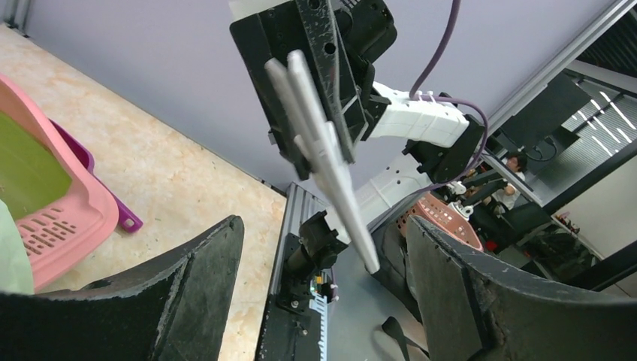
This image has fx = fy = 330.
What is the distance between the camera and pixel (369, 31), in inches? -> The camera is separated from pixel (369, 31) by 12.0 in.
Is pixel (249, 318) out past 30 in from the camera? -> Nope.
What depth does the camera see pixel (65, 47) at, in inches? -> Along the camera's viewing axis, pixel (65, 47) is 29.5 in out.
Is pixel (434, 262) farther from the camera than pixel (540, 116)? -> Nope.
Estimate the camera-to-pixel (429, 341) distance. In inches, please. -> In this image, the depth of pixel (429, 341) is roughly 4.6 in.
